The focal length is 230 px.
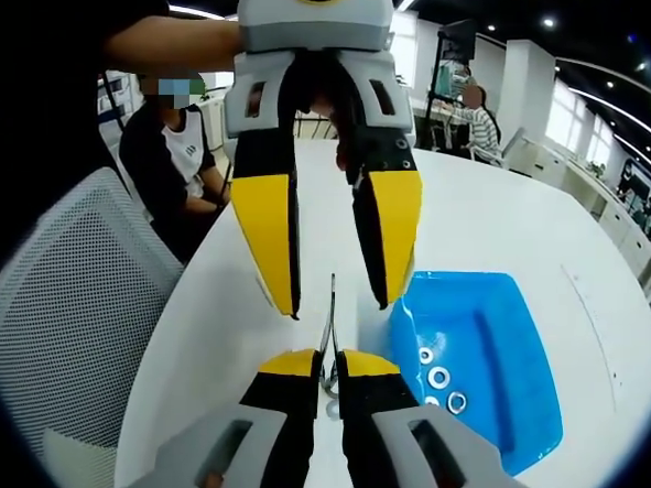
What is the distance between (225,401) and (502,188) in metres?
0.662

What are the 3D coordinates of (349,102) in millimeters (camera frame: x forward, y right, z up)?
(89, 10, 62)

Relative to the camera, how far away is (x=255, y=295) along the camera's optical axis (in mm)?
214

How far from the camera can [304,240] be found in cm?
27.7

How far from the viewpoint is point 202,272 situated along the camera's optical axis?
0.763ft

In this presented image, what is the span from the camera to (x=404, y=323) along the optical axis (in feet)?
0.472

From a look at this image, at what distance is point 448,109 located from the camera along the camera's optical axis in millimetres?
1597

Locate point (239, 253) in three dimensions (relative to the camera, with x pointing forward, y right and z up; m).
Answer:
(0.257, -0.100, -0.011)

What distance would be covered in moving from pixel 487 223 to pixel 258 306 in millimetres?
370

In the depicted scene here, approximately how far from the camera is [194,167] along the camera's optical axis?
2.132ft

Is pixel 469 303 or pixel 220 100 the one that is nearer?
pixel 469 303

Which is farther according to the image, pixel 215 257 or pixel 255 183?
pixel 215 257

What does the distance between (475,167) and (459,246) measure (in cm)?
42.0

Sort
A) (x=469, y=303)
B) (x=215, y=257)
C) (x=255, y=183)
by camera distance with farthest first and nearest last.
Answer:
(x=215, y=257) → (x=469, y=303) → (x=255, y=183)

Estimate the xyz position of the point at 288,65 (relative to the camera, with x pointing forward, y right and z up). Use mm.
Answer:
(84, -18, 83)

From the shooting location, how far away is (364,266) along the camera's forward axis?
24.8 cm

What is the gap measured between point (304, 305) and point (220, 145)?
3.402 metres

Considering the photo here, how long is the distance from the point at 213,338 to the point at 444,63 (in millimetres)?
2028

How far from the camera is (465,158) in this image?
1.699 m

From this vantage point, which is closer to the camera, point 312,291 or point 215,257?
point 312,291

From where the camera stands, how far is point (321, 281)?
0.231 m

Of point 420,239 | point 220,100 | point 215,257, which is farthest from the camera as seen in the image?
point 220,100

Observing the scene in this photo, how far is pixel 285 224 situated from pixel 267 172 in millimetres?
20
